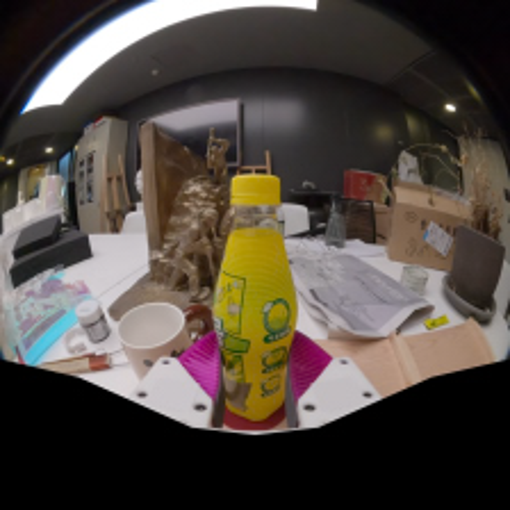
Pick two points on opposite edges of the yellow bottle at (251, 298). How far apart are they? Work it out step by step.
Physical size ≈ 4.8 cm
Endpoints: (215, 298), (294, 298)
Size in pixels = 294 - 215 = 79 px
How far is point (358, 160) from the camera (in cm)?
198.4
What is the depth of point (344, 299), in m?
0.386
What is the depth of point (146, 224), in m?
0.388
